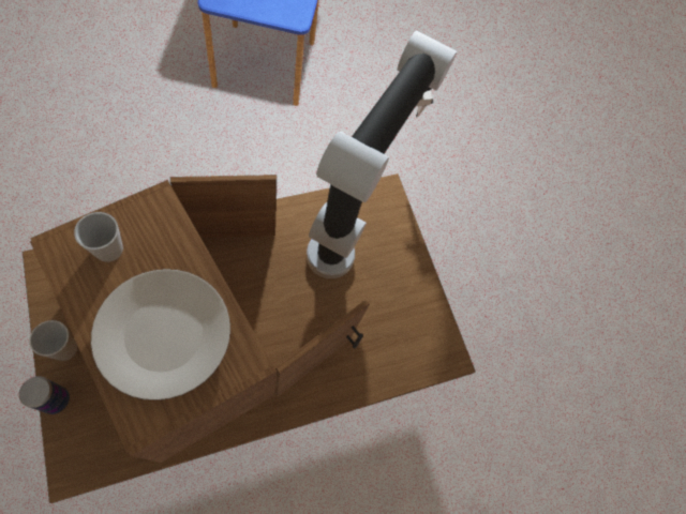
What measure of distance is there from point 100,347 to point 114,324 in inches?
1.97

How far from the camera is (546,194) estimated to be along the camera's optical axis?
250.1cm

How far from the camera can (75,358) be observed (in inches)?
51.72

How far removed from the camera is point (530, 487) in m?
1.986

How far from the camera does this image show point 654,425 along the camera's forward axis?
84.15 inches

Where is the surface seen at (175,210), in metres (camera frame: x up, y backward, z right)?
(0.100, -1.171, -0.360)

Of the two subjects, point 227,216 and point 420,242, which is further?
point 420,242

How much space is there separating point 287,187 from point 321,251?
3.234 ft

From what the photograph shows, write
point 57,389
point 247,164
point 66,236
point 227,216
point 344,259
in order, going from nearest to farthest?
point 66,236 → point 57,389 → point 227,216 → point 344,259 → point 247,164

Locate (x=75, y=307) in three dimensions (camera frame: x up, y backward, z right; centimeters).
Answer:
(-9.9, -106.4, -52.2)

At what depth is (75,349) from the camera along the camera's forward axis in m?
1.307

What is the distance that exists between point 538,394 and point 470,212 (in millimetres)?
812

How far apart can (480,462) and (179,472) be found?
107.2cm

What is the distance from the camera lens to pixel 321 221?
130.1 cm

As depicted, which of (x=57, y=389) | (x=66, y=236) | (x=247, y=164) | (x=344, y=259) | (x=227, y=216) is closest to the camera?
(x=66, y=236)

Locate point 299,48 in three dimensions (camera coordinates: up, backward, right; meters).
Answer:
(0.836, -2.187, -0.174)

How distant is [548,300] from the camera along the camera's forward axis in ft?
7.518

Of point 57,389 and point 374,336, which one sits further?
point 374,336

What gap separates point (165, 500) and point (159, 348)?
1.028 m

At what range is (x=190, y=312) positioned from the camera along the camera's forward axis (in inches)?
42.72

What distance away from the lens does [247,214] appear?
137.4 centimetres

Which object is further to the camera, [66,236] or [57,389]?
[57,389]

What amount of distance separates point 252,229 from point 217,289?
0.370 metres
